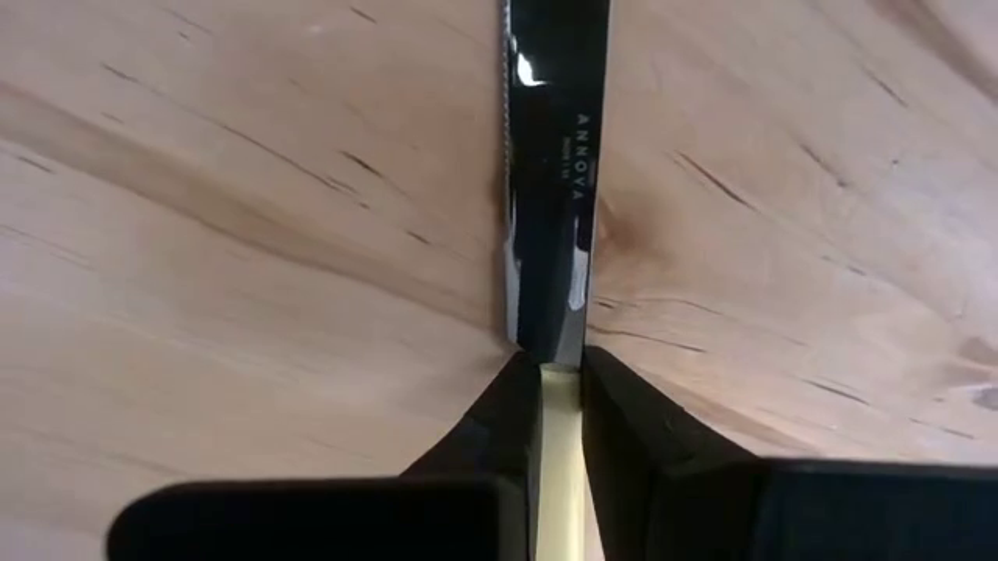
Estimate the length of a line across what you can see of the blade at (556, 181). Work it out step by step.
Actual span ≈ 1.3 cm
Edges: (506, 178), (597, 184)
Span in the image = √((597 − 506)² + (184 − 178)²) = 91 px
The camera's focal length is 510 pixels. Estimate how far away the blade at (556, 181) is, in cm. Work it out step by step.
Distance from the camera = focal length × actual span / span in the image = 510 × 1.3 / 91 = 7.3 cm
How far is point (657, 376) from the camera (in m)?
0.102
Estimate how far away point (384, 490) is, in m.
0.035
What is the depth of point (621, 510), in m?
0.072
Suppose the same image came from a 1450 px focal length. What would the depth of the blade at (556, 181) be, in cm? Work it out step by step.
Distance from the camera = focal length × actual span / span in the image = 1450 × 1.3 / 91 = 20.7 cm
